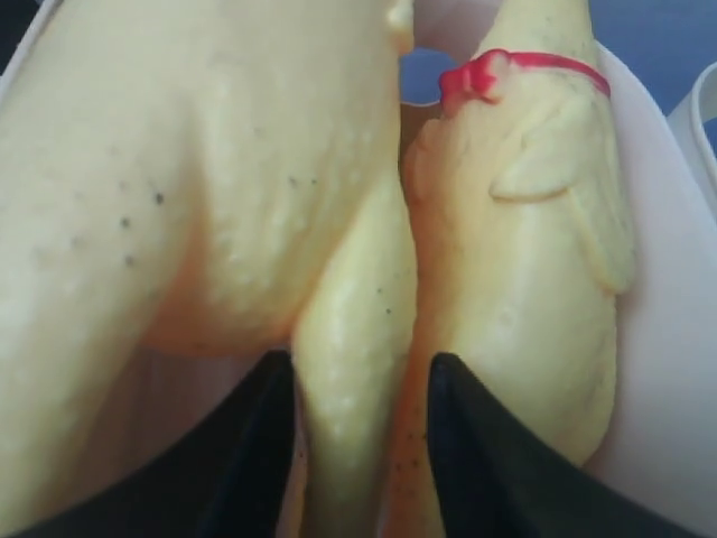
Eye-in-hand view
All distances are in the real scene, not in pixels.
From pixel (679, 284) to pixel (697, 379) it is 1.0in.
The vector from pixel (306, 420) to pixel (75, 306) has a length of 1.8in.
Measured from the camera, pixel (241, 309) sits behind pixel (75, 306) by 0.8in.
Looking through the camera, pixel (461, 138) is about 6.4in away.
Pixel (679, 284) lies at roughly 6.3in from the camera.
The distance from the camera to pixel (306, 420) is 4.1in.
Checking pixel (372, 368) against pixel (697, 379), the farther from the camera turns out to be pixel (697, 379).
